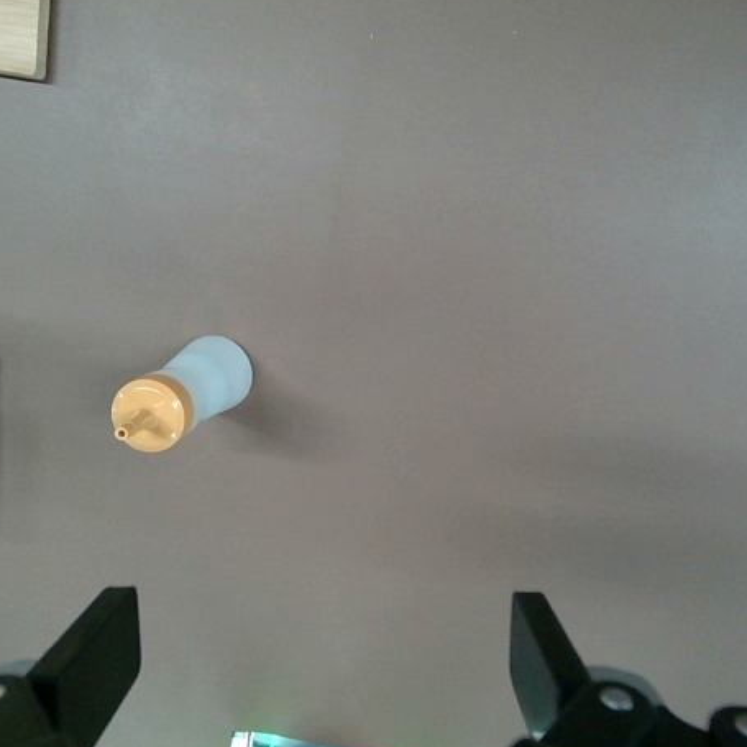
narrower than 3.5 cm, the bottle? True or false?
False

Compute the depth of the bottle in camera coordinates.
About 49.0 cm

